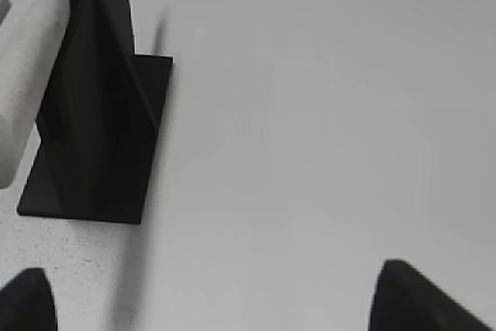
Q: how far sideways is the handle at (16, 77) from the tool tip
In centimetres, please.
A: Close to 8.1 centimetres left.
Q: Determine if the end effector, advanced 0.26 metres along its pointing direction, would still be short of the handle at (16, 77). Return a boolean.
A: false
